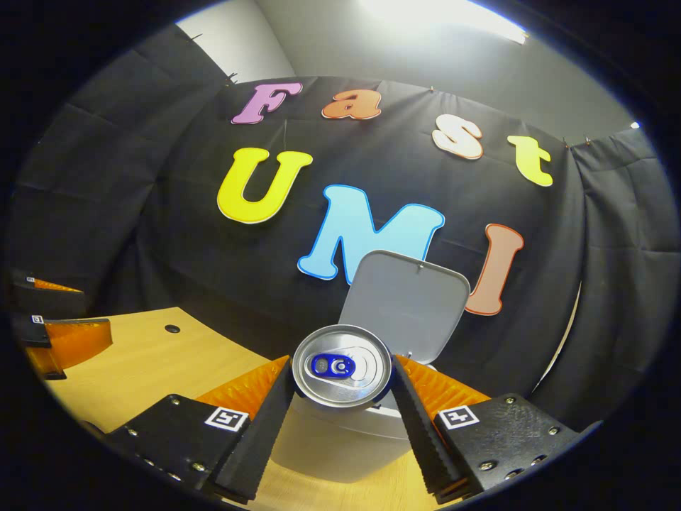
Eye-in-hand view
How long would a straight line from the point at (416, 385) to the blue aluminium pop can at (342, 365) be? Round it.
0.05 m

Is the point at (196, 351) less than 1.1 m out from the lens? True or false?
true

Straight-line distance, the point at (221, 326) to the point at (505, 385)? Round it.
0.97 m

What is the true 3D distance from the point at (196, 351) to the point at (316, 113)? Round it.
0.97 m

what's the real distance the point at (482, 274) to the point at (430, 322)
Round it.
0.33 m

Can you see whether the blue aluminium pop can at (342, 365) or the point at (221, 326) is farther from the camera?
the point at (221, 326)

